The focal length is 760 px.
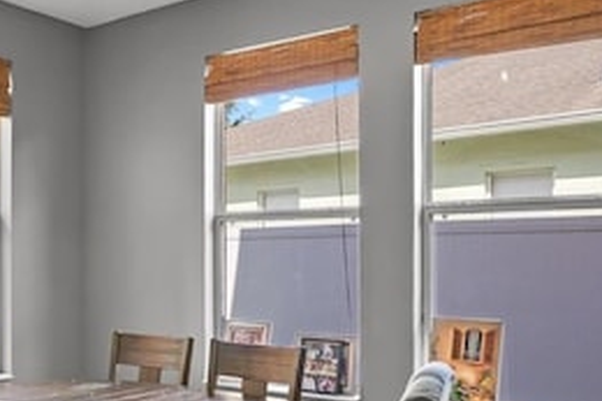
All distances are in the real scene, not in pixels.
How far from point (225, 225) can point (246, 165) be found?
0.35 metres

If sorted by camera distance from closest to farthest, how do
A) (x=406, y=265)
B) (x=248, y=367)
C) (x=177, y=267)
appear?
(x=248, y=367) → (x=406, y=265) → (x=177, y=267)

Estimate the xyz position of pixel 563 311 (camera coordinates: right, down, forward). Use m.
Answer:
(1.05, 0.47, 3.31)

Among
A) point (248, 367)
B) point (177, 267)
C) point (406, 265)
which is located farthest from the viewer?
point (177, 267)

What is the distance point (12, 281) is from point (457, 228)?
236 centimetres

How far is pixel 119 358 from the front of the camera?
10.7 ft

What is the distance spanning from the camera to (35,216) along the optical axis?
4211 millimetres

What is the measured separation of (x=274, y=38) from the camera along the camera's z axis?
4.00 meters

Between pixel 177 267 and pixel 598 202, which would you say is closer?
pixel 598 202

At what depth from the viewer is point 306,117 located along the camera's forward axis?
3964 mm

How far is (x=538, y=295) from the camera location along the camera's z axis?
3365 millimetres

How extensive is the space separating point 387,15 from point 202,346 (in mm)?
1894

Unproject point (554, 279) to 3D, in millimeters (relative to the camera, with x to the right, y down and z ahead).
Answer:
(1015, 338, 3338)

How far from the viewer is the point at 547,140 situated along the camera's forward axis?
135 inches

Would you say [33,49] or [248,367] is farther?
[33,49]

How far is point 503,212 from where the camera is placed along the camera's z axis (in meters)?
3.44

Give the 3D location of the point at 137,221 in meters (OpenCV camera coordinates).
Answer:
(-0.96, 0.12, 4.35)

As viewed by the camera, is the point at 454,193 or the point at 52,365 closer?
the point at 454,193

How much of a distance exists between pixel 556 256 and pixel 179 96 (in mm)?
2112

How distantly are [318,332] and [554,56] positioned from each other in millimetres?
1594

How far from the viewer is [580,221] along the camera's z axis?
332cm

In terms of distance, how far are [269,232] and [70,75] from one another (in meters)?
1.63

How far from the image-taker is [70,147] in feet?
14.8
